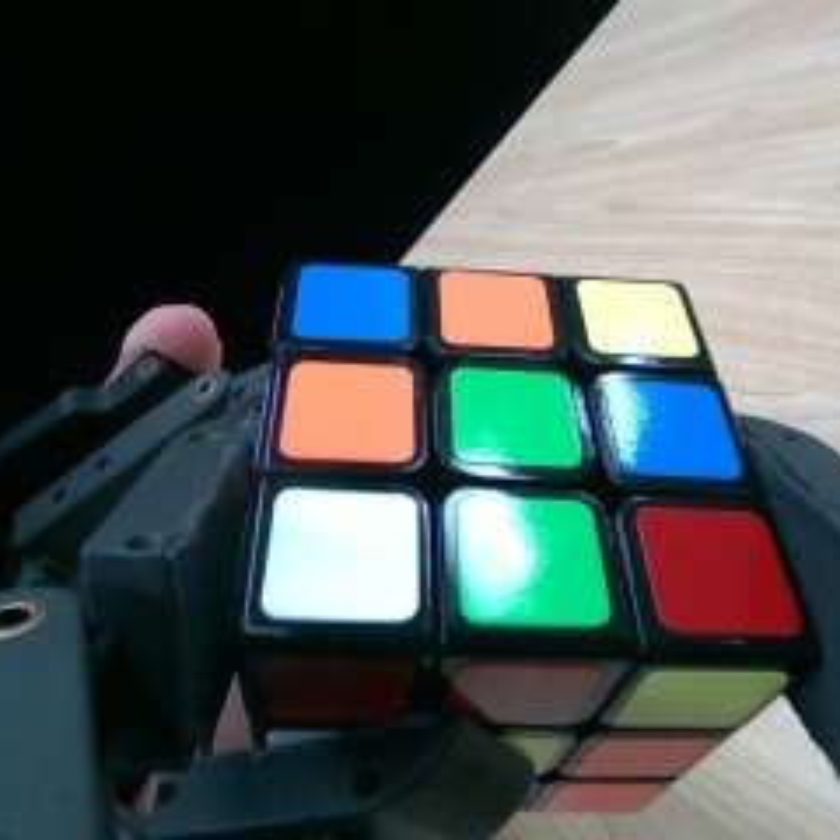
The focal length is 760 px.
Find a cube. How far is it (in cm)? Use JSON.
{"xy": [509, 421], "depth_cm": 8.8}
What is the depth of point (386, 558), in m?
0.074
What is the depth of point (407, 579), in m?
0.073
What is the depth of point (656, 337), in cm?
9.9
